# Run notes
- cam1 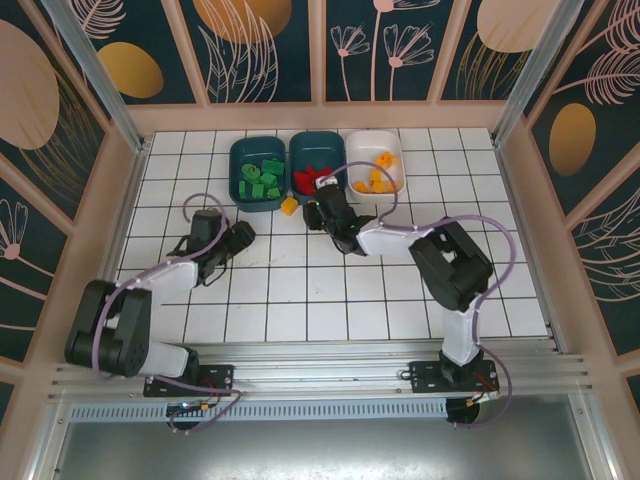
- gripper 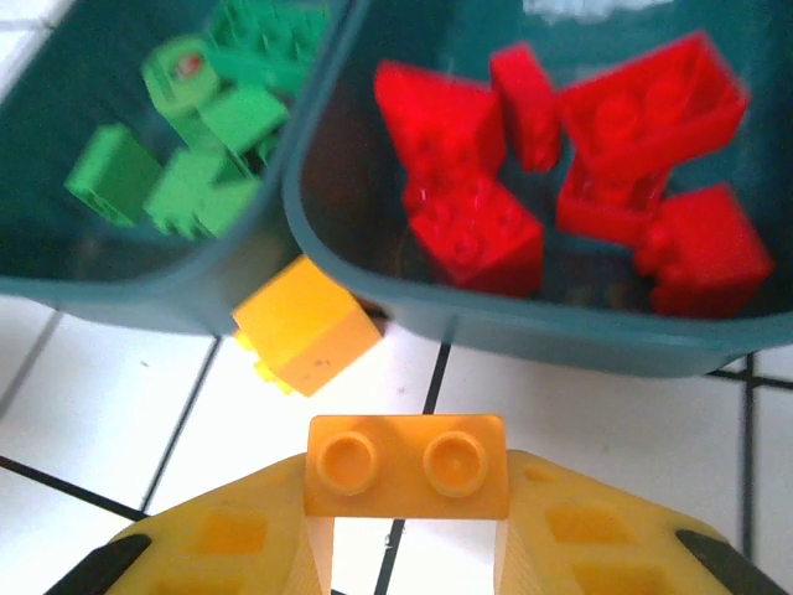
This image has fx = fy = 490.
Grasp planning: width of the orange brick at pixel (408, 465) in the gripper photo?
about 1.5 centimeters
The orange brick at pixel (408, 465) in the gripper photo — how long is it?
about 3.1 centimeters
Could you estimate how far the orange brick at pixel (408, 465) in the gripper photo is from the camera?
about 7.5 centimeters
